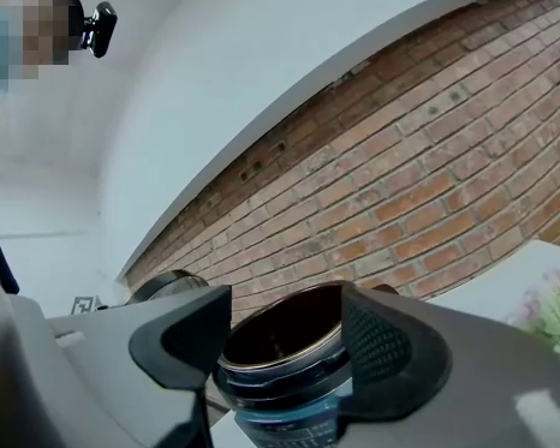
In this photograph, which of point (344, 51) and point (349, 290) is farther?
point (344, 51)

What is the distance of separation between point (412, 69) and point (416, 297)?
0.65m

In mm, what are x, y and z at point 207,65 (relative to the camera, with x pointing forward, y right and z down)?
(534, -297, -622)

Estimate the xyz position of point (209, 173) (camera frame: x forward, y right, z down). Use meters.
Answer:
(0.654, -0.272, -0.190)

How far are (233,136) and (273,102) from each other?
6.30 inches

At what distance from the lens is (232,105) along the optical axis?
0.49 m

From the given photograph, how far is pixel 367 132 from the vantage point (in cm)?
44.3

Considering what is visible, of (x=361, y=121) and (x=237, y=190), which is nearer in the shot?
(x=361, y=121)

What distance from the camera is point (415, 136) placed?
1.245 feet

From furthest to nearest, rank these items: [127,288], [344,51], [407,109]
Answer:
[127,288]
[407,109]
[344,51]

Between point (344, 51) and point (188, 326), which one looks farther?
point (344, 51)

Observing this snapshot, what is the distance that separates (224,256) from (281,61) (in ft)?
2.52

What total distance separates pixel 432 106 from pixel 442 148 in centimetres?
12.2

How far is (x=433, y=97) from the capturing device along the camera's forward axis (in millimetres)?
330

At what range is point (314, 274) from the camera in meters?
0.58

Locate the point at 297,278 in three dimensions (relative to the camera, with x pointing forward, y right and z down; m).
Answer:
(0.616, 0.059, 0.186)

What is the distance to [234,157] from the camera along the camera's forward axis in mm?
631

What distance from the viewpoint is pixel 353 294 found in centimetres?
8.5

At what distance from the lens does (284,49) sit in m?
0.38

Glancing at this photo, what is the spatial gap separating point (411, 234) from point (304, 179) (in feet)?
1.15

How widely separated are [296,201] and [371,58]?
527 mm

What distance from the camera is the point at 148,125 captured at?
82.1 centimetres

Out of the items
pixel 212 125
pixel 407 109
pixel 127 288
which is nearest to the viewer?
pixel 407 109
